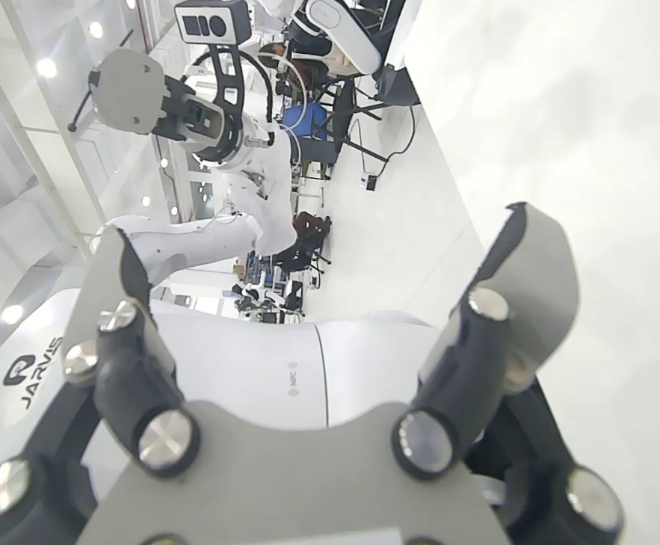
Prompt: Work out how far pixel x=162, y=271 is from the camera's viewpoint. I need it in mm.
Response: 604

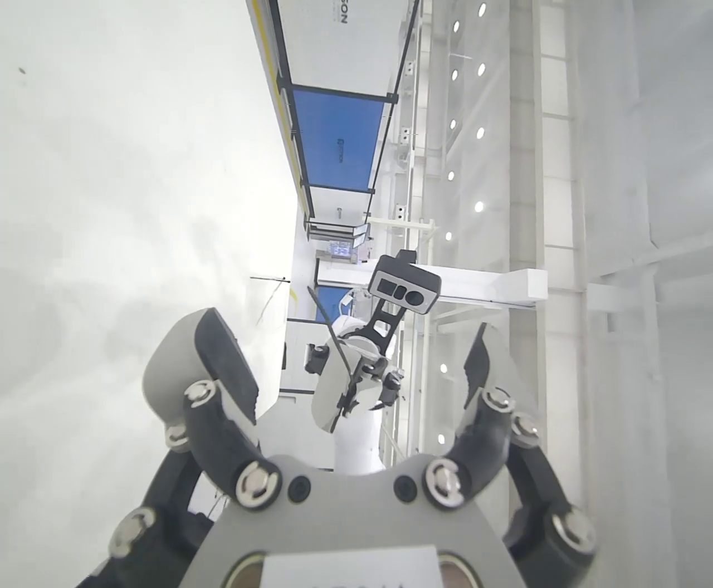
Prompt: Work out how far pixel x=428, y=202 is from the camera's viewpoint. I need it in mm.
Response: 6682

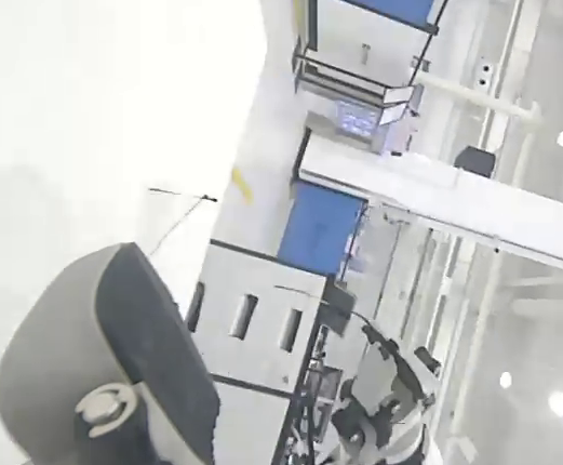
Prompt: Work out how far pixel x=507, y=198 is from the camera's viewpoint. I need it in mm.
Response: 4718

